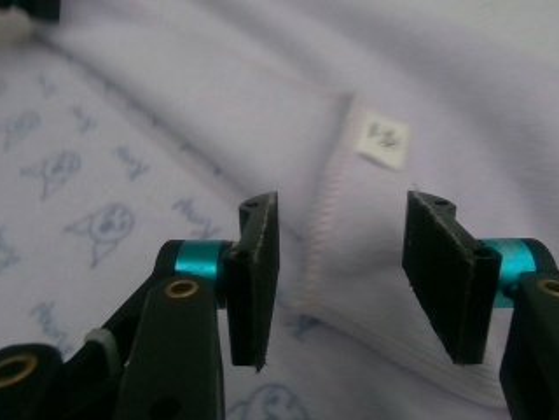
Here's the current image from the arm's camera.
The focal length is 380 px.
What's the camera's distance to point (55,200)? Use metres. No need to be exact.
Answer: Point (55,200) lies at roughly 0.18 metres from the camera.
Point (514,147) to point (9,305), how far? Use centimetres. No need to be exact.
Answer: Going straight from point (514,147) to point (9,305) covers 21 centimetres.
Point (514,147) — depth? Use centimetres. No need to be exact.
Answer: The camera is separated from point (514,147) by 15 centimetres.
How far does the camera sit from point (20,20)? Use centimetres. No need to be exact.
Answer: Point (20,20) is at a depth of 32 centimetres.
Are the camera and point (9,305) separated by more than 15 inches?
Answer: no
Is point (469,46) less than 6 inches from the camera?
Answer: no
